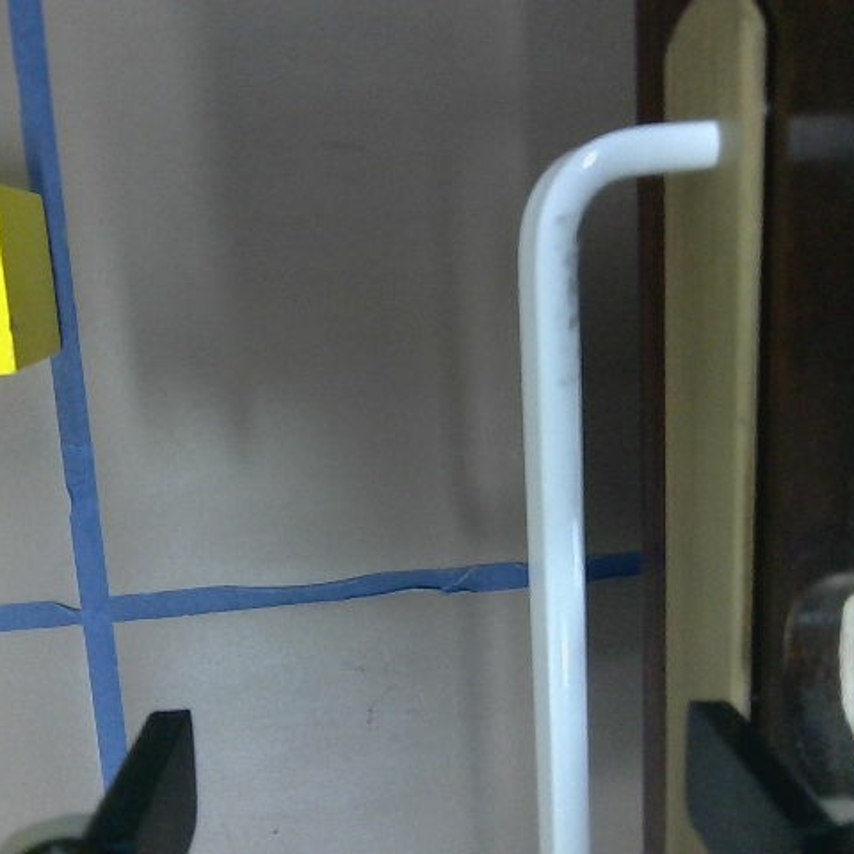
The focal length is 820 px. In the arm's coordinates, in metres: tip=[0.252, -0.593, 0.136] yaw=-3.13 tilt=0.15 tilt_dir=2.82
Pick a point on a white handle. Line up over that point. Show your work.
White handle: pixel (648, 150)
Where the gripper would land: (353, 526)
Gap right in the picture ≈ 0.033 m
Gap up in the picture ≈ 0.105 m
Picture right, in the arm's axes = (cos(yaw), sin(yaw)) = (cos(-3.13), sin(-3.13)) = (-1.000, -0.012)
Picture up, in the arm's axes = (-sin(yaw), cos(yaw)) = (0.012, -1.000)
Move = gap right × picture right + gap up × picture up = 0.033 × (-1.000, -0.012) + 0.105 × (0.012, -1.000) = (-0.032, -0.105) m
Goal = tip + move = (0.252, -0.593) + (-0.032, -0.105) = (0.220, -0.698) m
Distance to move = √((-0.032)² + (-0.105)²) = 0.110 m
Lined up to begin with (within 0.02 m)? 0.110 ≥ 0.02, so no
